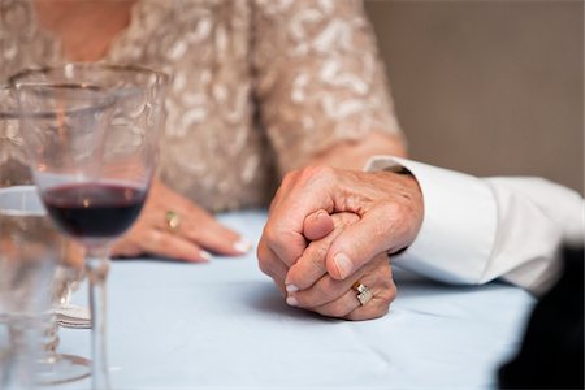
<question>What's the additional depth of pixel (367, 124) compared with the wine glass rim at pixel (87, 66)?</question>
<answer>37.0 cm</answer>
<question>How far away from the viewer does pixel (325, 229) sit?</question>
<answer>82.3 cm</answer>
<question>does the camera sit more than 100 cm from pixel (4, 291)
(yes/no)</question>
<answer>no</answer>
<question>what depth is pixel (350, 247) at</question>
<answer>81.6 cm</answer>
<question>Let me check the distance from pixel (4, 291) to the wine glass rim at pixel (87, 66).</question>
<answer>14.2 cm</answer>
